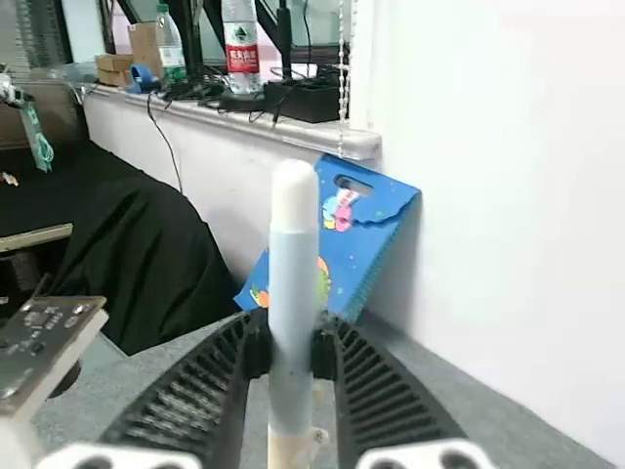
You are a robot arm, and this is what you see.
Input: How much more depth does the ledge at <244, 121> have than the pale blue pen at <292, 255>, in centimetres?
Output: 75.3cm
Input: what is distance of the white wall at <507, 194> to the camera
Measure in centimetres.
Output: 46.5cm
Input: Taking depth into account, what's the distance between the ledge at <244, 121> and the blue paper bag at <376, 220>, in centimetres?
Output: 42.9cm
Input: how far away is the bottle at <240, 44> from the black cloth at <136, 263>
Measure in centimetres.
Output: 49.9cm
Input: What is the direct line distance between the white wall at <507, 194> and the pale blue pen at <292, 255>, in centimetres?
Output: 40.5cm
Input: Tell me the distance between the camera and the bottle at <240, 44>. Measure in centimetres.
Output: 92.9cm
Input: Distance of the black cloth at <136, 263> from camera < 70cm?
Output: no
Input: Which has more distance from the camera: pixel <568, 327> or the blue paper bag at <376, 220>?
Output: the blue paper bag at <376, 220>
